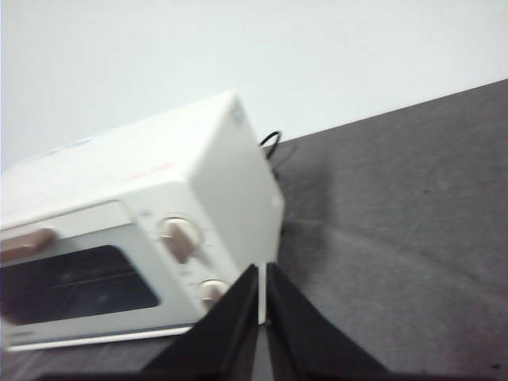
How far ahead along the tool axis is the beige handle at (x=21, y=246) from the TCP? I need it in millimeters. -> 160
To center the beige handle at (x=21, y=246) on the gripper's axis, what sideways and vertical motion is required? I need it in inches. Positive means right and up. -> -7.9, -3.2
